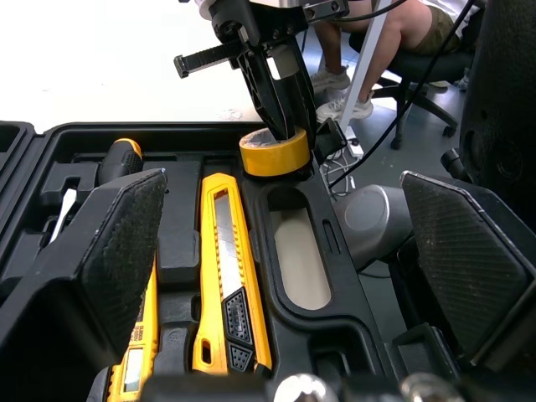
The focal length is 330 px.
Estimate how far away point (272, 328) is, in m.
0.165
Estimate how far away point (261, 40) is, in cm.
19.6
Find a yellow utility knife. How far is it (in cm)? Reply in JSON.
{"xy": [231, 339], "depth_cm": 15.9}
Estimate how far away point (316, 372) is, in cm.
15.9
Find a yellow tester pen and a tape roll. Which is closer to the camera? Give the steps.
Yellow tester pen: pixel (129, 376), depth ≈ 14.5 cm
Tape roll: pixel (269, 157), depth ≈ 21.4 cm
Depths: 14.5 < 21.4
Closer: yellow tester pen
